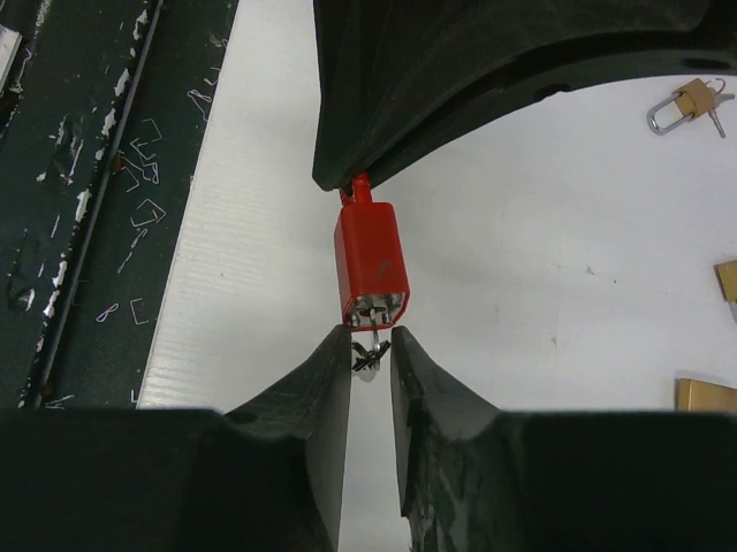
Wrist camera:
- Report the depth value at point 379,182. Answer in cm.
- Maybe 15.0 cm.
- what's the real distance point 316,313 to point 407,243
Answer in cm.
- 7.1 cm or so.
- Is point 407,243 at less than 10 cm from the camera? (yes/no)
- no
